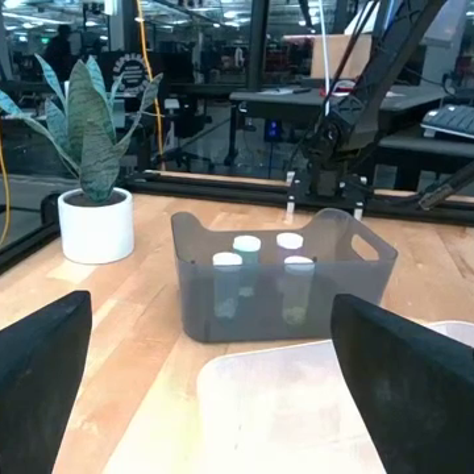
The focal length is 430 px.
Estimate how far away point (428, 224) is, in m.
0.667
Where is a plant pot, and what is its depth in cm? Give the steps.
Location: (96, 228)
Edges: (61, 228), (132, 225)
Span in pixels = √((132 − 61)² + (228 − 225)²) = 71 px
Real span ≈ 9.2 cm
Depth = focal length × real span / span in pixels = 430 × 9.2 / 71 = 55.7 cm
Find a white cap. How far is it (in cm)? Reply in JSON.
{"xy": [290, 241], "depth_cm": 44.8}
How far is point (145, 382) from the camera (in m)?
0.342
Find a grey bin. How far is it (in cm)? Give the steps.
Location: (281, 314)
Edges: (179, 277), (390, 273)
Span in pixels = √((390 − 179)² + (277 − 273)²) = 211 px
Real span ≈ 18.6 cm
Depth = focal length × real span / span in pixels = 430 × 18.6 / 211 = 37.9 cm
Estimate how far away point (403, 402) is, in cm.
7.7
